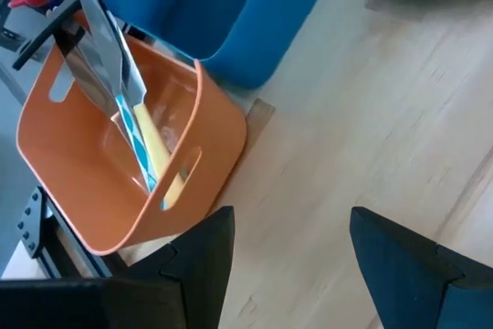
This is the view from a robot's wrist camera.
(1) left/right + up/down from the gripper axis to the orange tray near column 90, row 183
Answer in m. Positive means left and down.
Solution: [+0.173, +0.051]
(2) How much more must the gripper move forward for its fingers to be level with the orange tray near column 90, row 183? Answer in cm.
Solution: 15.2
